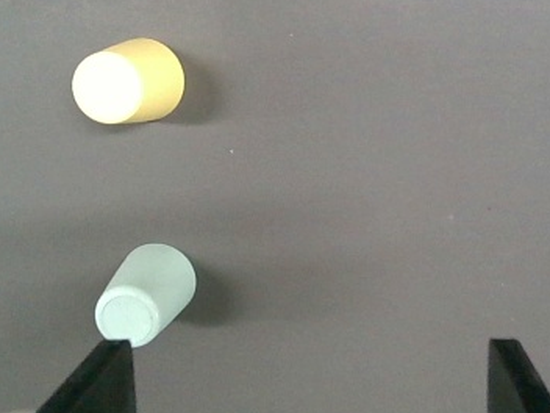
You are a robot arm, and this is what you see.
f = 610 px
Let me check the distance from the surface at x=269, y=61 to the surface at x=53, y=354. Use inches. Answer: 14.6
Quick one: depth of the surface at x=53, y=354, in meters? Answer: 0.654
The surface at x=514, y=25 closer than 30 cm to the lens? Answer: No.
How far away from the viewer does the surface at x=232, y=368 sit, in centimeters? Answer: 63.6
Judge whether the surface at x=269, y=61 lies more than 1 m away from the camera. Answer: No.
